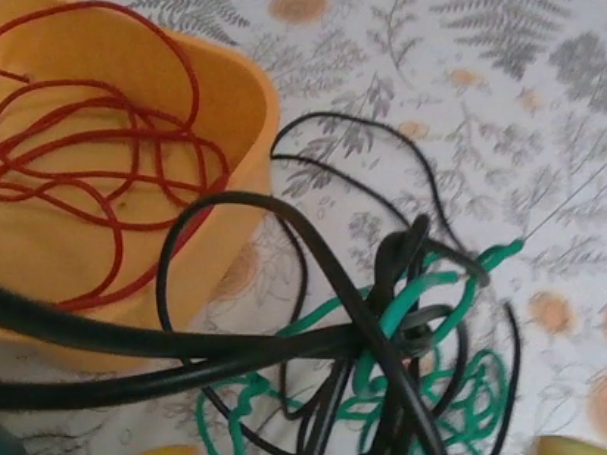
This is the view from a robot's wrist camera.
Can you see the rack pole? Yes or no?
No.

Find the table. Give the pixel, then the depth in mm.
(x=585, y=83), 349 millimetres

